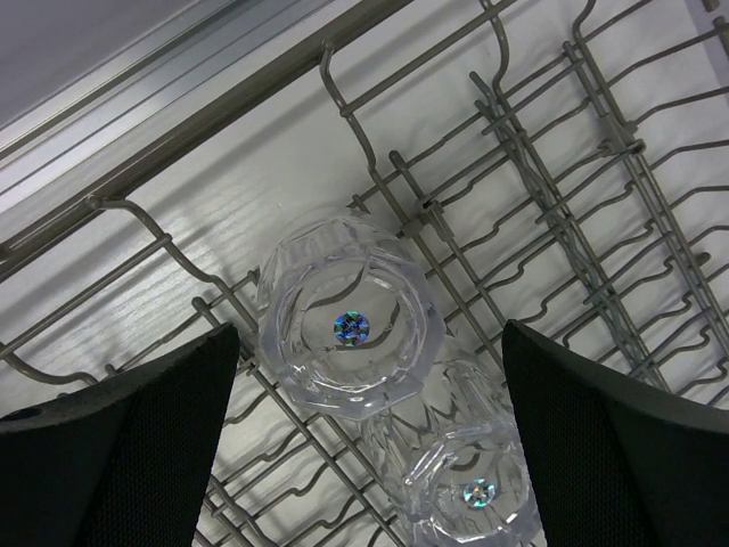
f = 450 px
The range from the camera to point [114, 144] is 22.4 cm.
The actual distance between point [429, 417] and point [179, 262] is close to 14.6 cm.
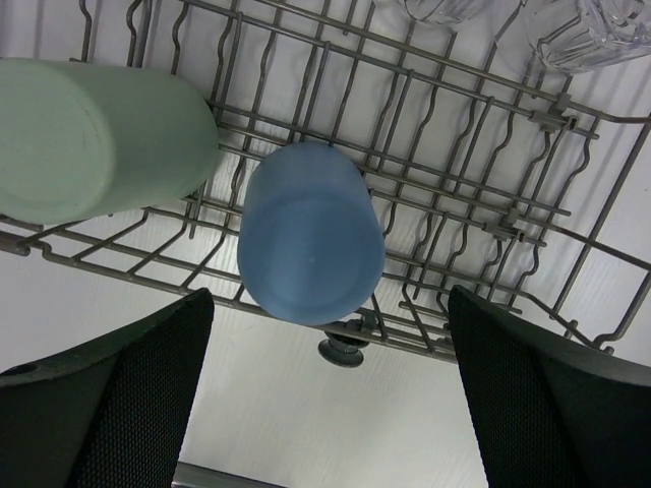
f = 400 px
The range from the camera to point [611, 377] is 6.4 cm.
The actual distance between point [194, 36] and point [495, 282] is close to 27.8 cm.
